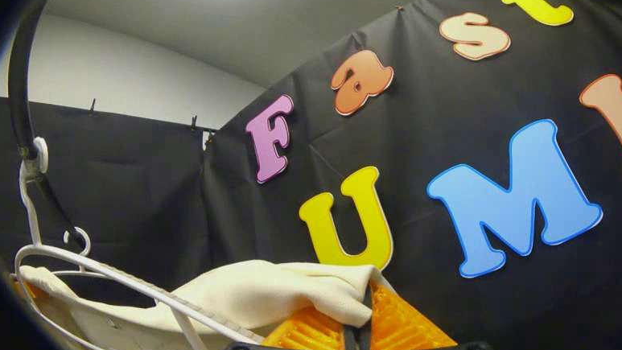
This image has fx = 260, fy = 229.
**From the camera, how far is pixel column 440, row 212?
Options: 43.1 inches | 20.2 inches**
20.2 inches

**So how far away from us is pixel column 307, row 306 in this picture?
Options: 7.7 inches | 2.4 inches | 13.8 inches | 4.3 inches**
4.3 inches

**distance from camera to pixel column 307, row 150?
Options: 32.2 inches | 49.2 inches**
32.2 inches

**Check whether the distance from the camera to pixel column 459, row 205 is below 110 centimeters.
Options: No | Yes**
Yes

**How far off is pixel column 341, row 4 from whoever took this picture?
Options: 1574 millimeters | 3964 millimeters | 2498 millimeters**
1574 millimeters

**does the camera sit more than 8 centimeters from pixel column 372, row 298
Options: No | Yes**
Yes

